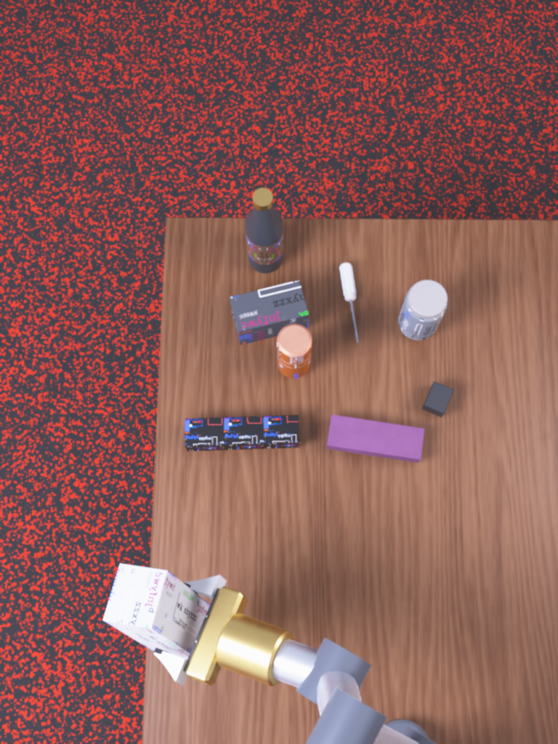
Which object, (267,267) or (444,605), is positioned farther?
(267,267)

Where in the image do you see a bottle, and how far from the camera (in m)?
(264,233), 1.479 m

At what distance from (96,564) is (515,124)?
155.6cm

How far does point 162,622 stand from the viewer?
1.174 metres

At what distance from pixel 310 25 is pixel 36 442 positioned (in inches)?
52.86

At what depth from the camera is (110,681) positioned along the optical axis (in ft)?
7.073

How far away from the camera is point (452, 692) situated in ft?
4.728

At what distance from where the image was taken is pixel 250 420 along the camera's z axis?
4.967 feet

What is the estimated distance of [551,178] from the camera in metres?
2.484

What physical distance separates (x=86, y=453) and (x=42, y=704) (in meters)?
0.575

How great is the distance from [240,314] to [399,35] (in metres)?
1.409

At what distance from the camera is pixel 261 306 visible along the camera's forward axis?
60.32 inches

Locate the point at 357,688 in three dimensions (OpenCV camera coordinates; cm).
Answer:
(9.3, 37.2, 112.0)

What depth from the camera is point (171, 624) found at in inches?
47.13

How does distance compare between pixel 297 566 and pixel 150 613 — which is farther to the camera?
pixel 297 566

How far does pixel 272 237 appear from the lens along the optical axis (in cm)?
149.1

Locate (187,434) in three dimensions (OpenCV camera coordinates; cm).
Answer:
(-14.5, 9.8, 150.9)

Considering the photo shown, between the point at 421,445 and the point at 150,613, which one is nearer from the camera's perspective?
the point at 150,613
